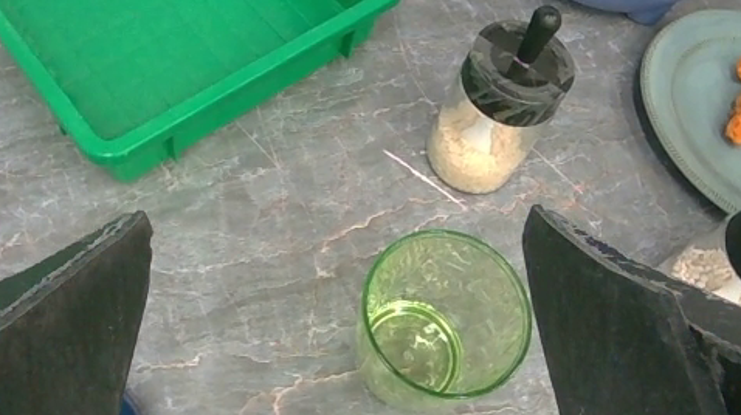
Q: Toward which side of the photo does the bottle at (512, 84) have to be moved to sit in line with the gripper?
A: left
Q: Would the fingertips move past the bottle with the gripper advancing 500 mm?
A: yes
